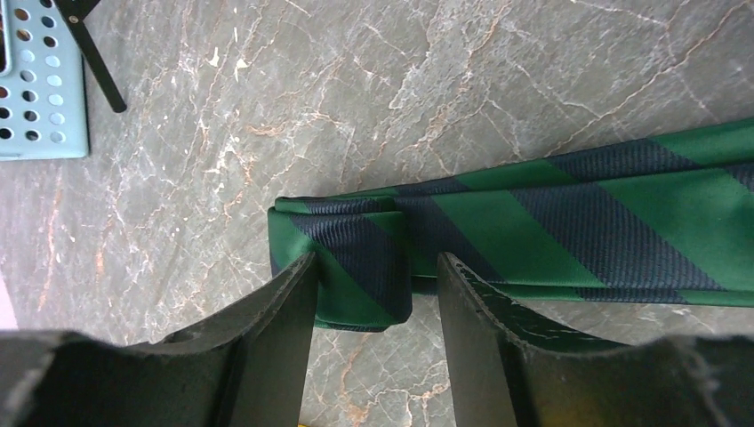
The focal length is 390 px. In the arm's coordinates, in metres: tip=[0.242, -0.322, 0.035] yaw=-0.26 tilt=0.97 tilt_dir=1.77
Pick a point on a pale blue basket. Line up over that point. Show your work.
Pale blue basket: pixel (43, 100)
Going straight down, the gripper lands at: (377, 262)
Offset right in the picture ≈ -0.303 m
Offset up in the picture ≈ 0.103 m
Picture right, in the arm's axes = (cos(yaw), sin(yaw)) = (cos(-0.26), sin(-0.26)) = (0.966, -0.257)
Picture up, in the arm's axes = (-sin(yaw), cos(yaw)) = (0.257, 0.966)
Move = offset right × picture right + offset up × picture up = -0.303 × (0.966, -0.257) + 0.103 × (0.257, 0.966) = (-0.266, 0.177) m
Target = tip + move = (0.242, -0.322) + (-0.266, 0.177) = (-0.024, -0.145) m
Length of the move = √((-0.266)² + 0.177²) = 0.320 m
Lined up before moving (within 0.02 m)? 0.320 ≥ 0.02, so no
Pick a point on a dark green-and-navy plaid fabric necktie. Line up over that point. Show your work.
Dark green-and-navy plaid fabric necktie: pixel (616, 222)
Going straight down, the gripper lands at: (377, 262)
Offset right in the picture ≈ 0.079 m
Offset up in the picture ≈ 0.018 m
Picture right, in the arm's axes = (cos(yaw), sin(yaw)) = (cos(-0.26), sin(-0.26)) = (0.966, -0.257)
Picture up, in the arm's axes = (-sin(yaw), cos(yaw)) = (0.257, 0.966)
Move = offset right × picture right + offset up × picture up = 0.079 × (0.966, -0.257) + 0.018 × (0.257, 0.966) = (0.081, -0.003) m
Target = tip + move = (0.242, -0.322) + (0.081, -0.003) = (0.323, -0.325) m
Length of the move = √(0.081² + (-0.003)²) = 0.081 m
Lined up before moving (within 0.02 m)? 0.081 ≥ 0.02, so no
